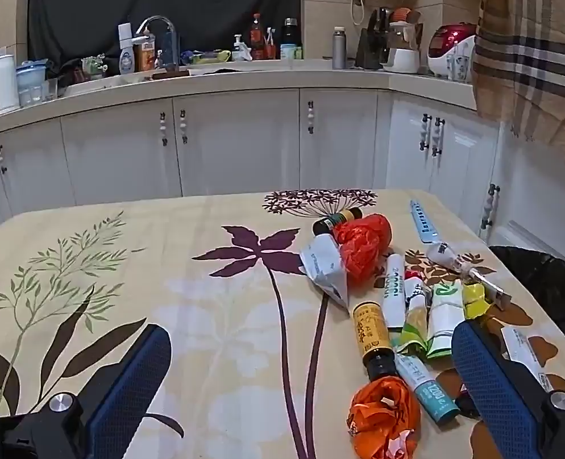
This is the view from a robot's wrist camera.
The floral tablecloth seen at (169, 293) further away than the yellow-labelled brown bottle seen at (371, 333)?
yes
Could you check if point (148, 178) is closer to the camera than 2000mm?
yes
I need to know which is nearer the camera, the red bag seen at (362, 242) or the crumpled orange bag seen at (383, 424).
the crumpled orange bag
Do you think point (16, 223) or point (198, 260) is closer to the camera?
point (198, 260)
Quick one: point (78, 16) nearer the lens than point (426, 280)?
no
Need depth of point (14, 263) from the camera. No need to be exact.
approx. 369mm
